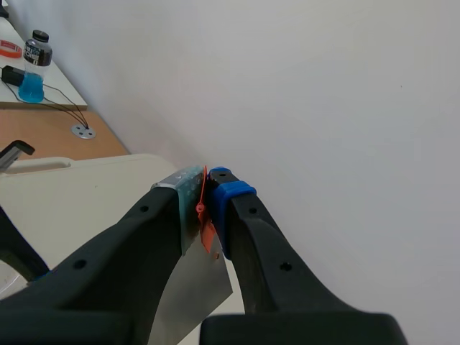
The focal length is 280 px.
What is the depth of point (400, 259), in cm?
54.6
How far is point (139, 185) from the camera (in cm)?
56.8
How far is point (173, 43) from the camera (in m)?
0.783
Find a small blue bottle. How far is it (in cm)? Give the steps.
Location: (37, 49)
Opposite edges: (31, 102), (40, 31)
Size in the image = √((40 - 31)² + (102 - 31)²) = 72 px
Physical size ≈ 22.5 cm
Distance = focal length · physical size / size in the image = 280 · 22.5 / 72 = 87.5 cm
